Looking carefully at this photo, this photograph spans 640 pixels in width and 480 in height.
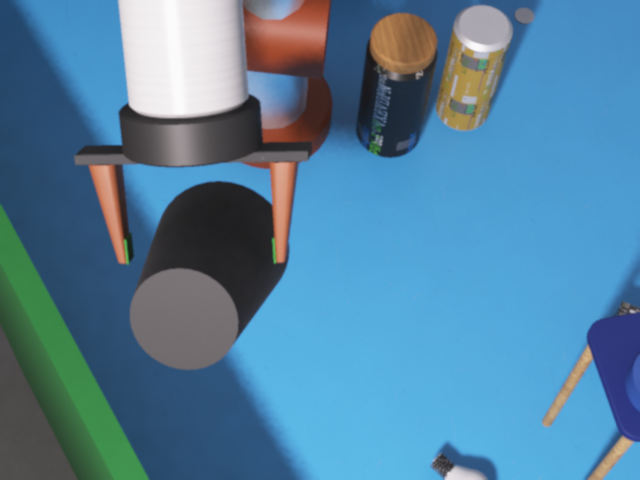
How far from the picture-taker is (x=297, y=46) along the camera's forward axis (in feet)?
3.288

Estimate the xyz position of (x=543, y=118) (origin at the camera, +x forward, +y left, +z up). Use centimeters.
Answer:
(118.8, -22.2, 12.0)

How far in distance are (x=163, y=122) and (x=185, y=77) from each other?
0.026 m

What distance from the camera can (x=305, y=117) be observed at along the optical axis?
1.134 m

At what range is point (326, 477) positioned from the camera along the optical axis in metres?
1.004

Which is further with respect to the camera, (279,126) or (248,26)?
(279,126)

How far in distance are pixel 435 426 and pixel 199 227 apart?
0.426 meters

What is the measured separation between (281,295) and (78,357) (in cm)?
28.2

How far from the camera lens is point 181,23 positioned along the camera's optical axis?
2.006 feet

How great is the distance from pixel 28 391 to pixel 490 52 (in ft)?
4.044

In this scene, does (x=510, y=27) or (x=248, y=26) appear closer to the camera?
(x=248, y=26)

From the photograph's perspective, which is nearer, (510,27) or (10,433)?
(510,27)

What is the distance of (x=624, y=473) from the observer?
3.337ft

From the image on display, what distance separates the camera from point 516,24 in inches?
48.94

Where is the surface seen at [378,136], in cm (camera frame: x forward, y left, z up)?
(112.4, -5.5, 9.7)

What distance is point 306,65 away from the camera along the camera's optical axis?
101.6 centimetres

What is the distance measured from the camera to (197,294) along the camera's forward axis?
63.5 cm
